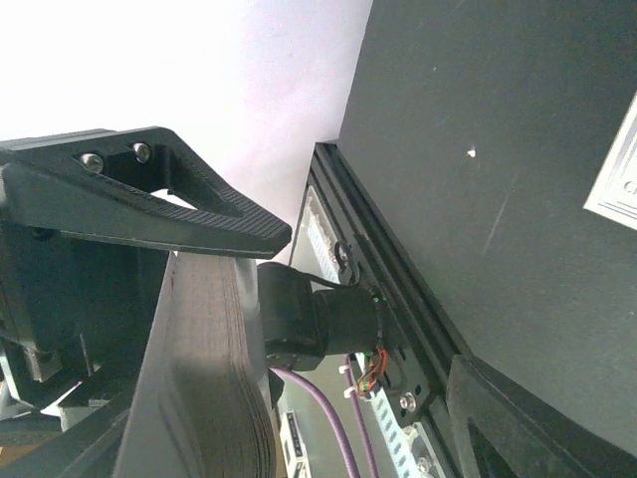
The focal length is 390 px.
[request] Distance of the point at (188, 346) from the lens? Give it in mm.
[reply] 77
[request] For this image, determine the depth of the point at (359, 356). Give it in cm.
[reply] 43
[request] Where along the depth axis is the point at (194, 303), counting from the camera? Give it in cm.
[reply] 9
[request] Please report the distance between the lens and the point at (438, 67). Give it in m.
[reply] 0.31
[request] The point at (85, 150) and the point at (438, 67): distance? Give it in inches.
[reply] 11
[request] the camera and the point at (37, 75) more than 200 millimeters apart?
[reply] Yes.
